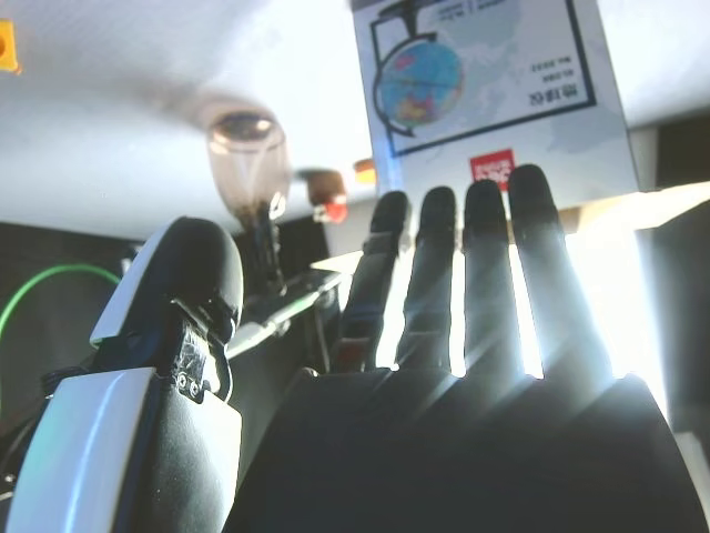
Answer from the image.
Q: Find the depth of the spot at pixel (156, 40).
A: Its depth is about 25.0 centimeters.
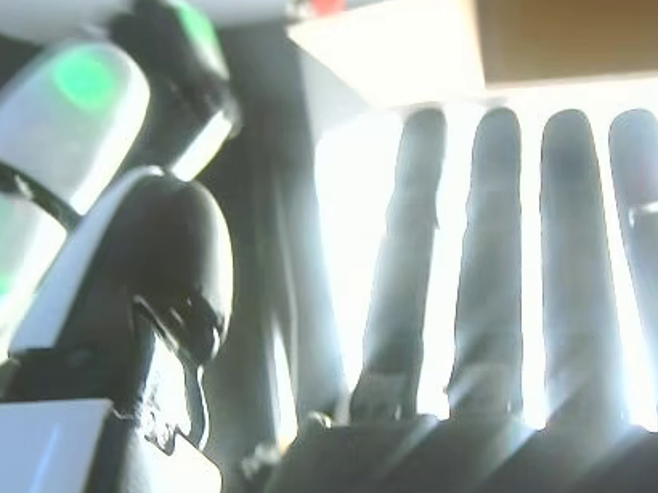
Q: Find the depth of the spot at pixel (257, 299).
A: Its depth is about 76.3 centimeters.
